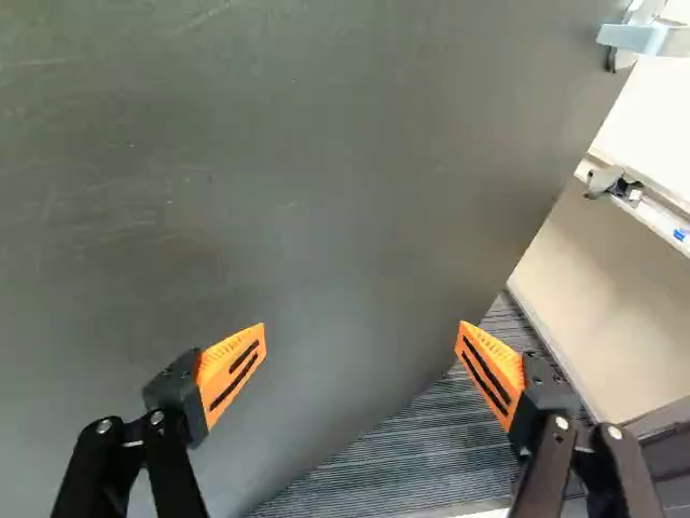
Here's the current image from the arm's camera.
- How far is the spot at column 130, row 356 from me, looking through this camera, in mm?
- 191mm
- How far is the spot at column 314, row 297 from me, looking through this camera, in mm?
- 269mm
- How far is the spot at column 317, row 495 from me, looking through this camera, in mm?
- 746mm
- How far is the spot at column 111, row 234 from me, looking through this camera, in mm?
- 138mm
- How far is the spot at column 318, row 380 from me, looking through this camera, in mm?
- 405mm
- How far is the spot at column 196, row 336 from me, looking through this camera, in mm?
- 215mm
